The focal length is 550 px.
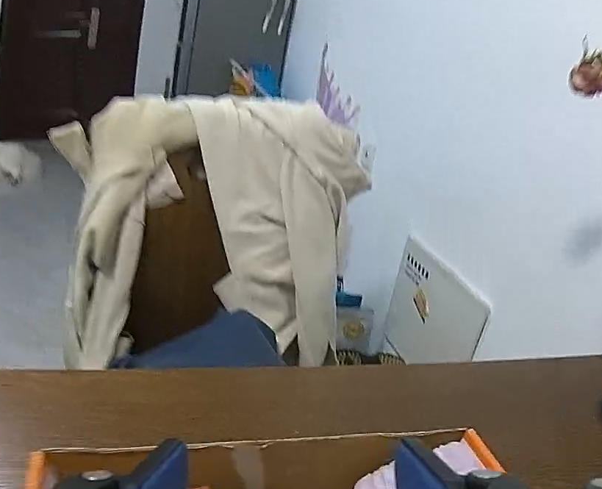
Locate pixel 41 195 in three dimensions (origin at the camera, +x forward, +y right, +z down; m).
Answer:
(3.068, -1.565, -0.334)

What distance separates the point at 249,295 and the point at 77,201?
237.4cm

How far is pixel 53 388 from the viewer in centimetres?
46.4

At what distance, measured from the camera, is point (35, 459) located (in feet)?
0.979

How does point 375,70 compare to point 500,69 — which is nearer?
point 500,69

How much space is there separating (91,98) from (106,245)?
372.2 cm

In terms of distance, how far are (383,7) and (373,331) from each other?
1092 millimetres

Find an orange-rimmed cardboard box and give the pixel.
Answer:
(487, 450)

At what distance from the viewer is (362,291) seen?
5.951 ft

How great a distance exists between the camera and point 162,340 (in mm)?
1025

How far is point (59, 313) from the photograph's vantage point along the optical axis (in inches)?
76.07

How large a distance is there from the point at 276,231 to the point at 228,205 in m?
0.101

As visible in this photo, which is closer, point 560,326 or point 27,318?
point 560,326

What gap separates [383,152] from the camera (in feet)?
5.715

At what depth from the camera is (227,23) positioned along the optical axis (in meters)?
2.658

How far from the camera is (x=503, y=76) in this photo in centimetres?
116.4

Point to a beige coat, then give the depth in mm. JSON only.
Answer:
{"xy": [235, 220], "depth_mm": 1002}

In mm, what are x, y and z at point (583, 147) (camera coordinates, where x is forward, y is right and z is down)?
(926, 528, -196)

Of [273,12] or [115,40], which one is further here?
[115,40]
